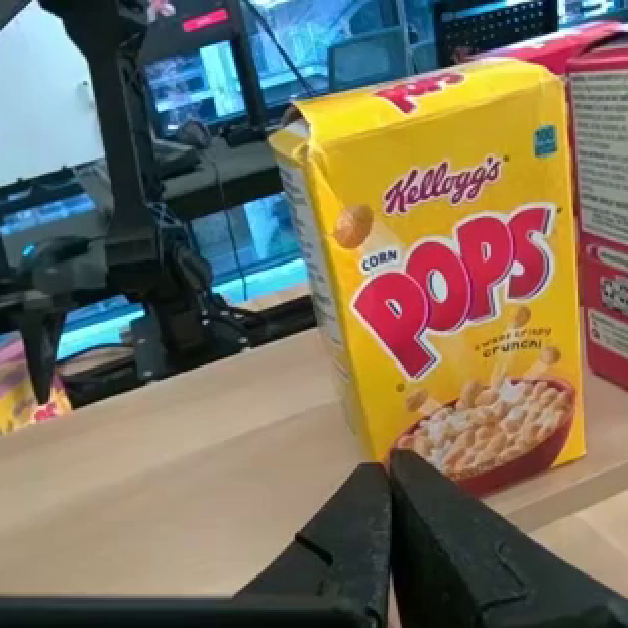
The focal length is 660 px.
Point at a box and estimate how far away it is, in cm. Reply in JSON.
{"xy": [423, 160], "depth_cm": 17.0}
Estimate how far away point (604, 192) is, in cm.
22.1
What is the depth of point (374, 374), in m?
0.187
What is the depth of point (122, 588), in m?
0.219
